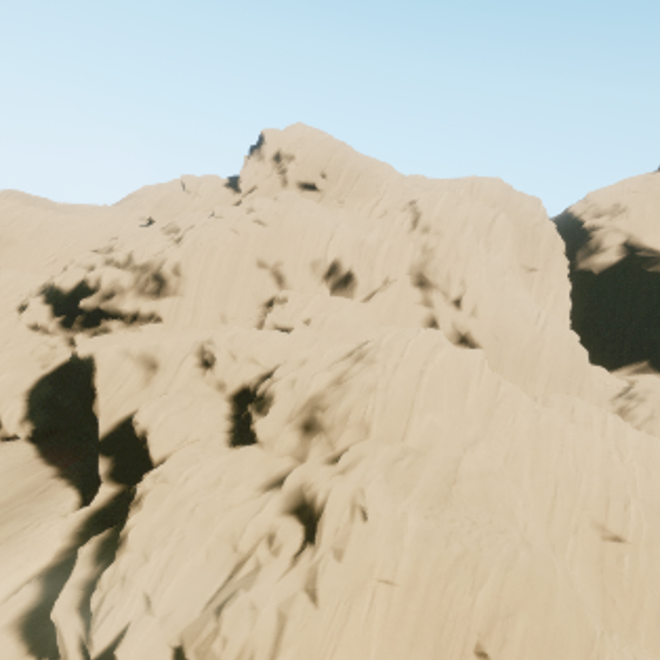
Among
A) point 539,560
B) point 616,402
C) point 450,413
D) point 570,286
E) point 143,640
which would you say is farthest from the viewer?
point 570,286

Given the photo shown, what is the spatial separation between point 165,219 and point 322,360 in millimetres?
29040

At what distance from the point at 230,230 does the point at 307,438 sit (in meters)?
22.3

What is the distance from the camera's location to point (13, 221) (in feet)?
201

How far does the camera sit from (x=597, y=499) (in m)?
32.7

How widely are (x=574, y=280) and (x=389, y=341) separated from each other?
38.5m

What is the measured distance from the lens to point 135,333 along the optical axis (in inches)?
1575

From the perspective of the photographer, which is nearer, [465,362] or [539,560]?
[539,560]

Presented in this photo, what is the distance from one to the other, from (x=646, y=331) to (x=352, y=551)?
49665 mm

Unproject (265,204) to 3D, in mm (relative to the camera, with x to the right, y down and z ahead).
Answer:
(-4560, -8716, 46208)

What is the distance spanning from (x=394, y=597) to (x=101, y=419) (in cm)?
2030

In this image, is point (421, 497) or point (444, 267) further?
point (444, 267)

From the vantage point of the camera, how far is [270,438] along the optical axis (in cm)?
2699

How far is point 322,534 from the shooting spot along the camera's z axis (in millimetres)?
19892

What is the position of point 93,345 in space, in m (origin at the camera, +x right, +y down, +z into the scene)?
(-14.28, 0.92, 39.46)

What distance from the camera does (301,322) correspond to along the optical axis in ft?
132

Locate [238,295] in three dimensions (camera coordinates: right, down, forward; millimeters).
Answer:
(-6094, -2310, 43641)

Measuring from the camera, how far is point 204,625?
60.5 ft

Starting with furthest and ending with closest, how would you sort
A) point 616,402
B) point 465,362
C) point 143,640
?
point 616,402 > point 465,362 > point 143,640

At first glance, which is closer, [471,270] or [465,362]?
[465,362]

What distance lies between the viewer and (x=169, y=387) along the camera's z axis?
33.6m

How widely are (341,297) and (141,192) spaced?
38.1 meters

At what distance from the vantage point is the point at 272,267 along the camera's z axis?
145 feet
